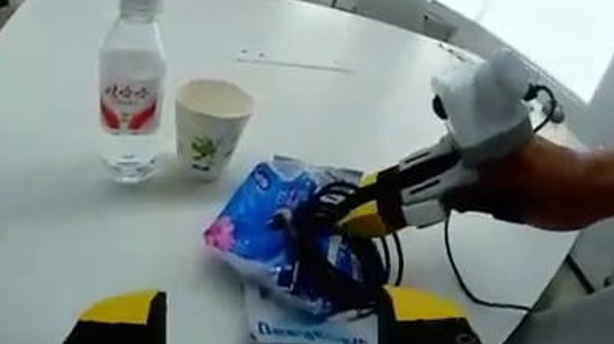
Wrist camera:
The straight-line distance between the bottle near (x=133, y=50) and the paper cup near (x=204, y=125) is 8.9 cm.
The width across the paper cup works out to 6.1 cm.
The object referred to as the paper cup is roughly 9.2 cm long.
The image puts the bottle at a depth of 21.9 cm.
